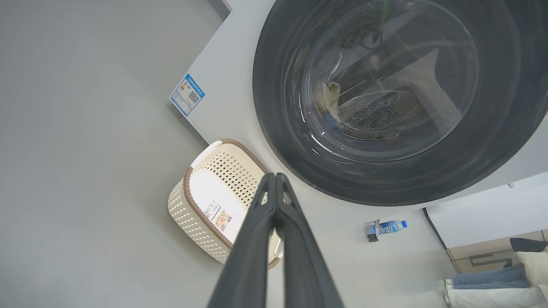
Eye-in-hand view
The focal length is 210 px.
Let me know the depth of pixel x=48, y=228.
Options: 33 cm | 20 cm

33 cm

